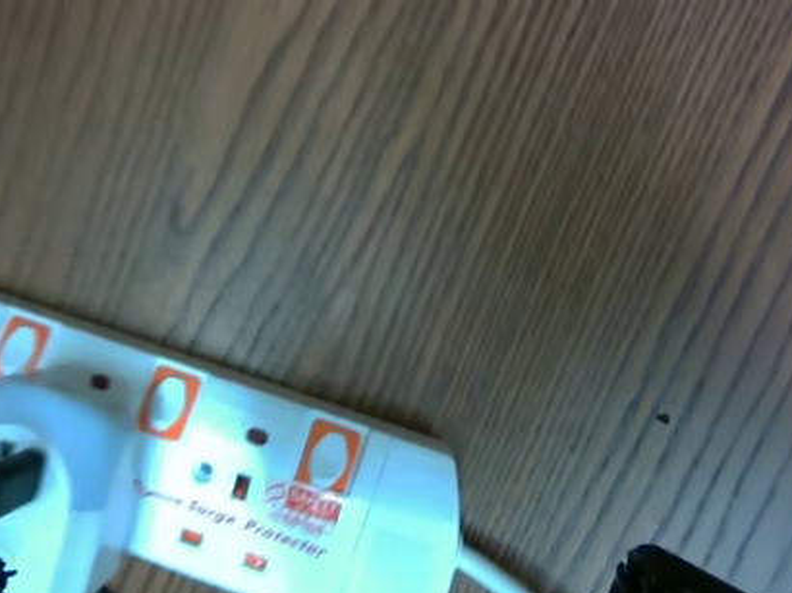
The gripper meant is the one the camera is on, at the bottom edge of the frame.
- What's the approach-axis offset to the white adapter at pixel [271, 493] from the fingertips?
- 9 cm
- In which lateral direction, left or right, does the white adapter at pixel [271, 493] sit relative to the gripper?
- left
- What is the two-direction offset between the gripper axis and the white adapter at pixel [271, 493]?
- left by 2 cm, down by 5 cm
